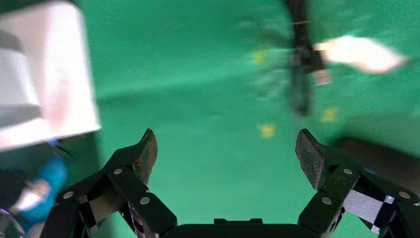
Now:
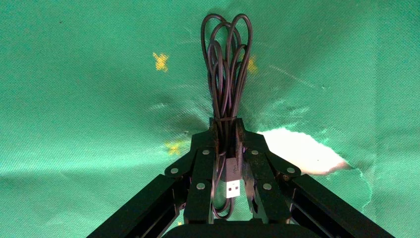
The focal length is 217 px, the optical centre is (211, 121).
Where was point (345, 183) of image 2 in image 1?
[407, 77]
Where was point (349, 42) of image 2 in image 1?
out of view
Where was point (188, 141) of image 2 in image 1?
[270, 50]
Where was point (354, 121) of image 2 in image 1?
[412, 22]
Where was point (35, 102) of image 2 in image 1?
[145, 30]
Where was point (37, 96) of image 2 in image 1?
[147, 24]
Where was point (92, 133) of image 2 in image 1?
[191, 50]
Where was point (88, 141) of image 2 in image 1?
[187, 57]
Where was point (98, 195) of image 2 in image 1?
[195, 103]
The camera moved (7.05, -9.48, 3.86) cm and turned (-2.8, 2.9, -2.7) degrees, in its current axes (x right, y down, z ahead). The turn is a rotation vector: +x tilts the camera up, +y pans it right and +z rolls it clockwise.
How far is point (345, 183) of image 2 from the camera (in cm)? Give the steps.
In image 1: (407, 77)
Lens distortion: small
Without the rotation = (407, 77) rotated by (2.8, -2.9, 2.7) degrees = (392, 77)
Parallax in y = 77 - 183 = -106 px
Pixels from centre = 77 - 121 = -44 px
Depth = (focal length * move down - pixels from centre * move ahead) / parallax = (217 * (-9.48) - (-44) * 3.86) / (-106) = (-2057.16 - (-169.84)) / (-106) = -1887.32 / (-106) = 17.8 cm
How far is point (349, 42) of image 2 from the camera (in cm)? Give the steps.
In image 1: out of view, so can't triangulate
Estimated depth: about 16.1 cm
